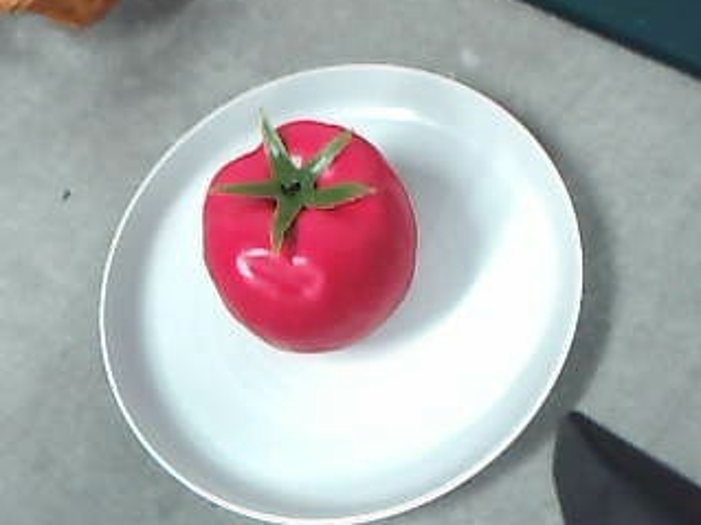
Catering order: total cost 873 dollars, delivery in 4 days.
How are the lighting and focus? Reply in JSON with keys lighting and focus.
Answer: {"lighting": "bright, with glossy highlights and soft shadows", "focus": "slightly soft"}
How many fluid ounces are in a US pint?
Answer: A US pint contains 16 US fluid ounces.
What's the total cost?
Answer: 873 dollars
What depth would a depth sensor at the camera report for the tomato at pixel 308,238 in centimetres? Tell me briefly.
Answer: About 33.3 cm.
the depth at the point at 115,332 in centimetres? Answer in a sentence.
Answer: Its depth is about 39.1 cm.
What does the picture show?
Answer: A shiny red tomato with a green star-shaped top sits on a round white plate on a grey surface.
